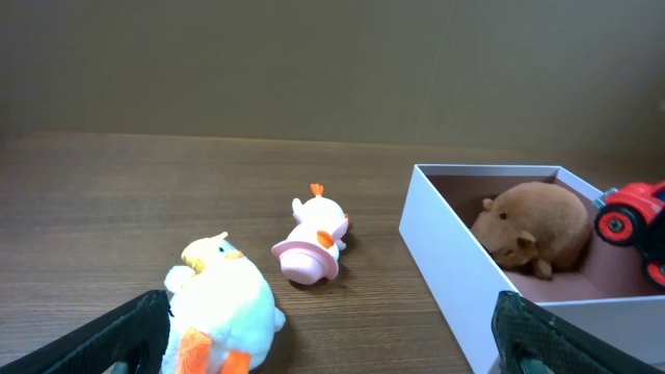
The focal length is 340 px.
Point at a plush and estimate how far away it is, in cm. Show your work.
Location: (532, 226)
Edge pixels: (515, 269), (549, 184)
Apparent size = sqrt((549 - 515)^2 + (269 - 184)^2) = 92 px
Physical size: about 9.6 cm
Depth = focal length * physical size / apparent size = 340 * 9.6 / 92 = 35.5 cm
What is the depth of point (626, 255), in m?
0.320
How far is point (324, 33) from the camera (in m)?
0.536
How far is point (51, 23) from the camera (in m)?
0.490
